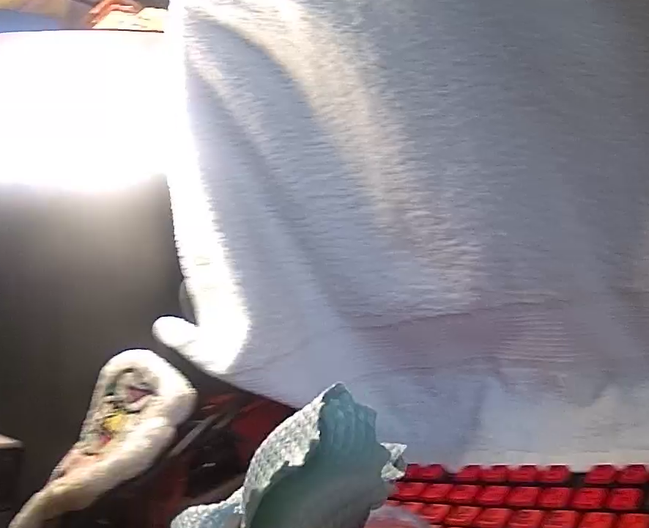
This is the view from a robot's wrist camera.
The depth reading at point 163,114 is forty-five centimetres.
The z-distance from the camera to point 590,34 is twenty-six centimetres.
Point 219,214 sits thirty-nine centimetres from the camera.
